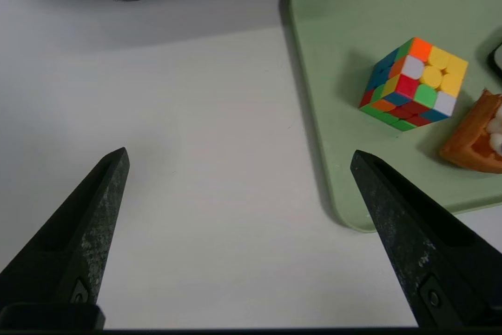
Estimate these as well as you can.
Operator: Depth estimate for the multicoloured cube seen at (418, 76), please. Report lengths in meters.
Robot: 0.254
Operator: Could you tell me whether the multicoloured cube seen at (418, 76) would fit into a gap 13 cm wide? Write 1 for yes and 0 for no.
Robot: 1
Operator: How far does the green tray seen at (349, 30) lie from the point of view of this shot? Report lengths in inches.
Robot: 12.4
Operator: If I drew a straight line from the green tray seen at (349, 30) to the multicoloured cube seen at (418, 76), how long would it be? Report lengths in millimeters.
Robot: 96
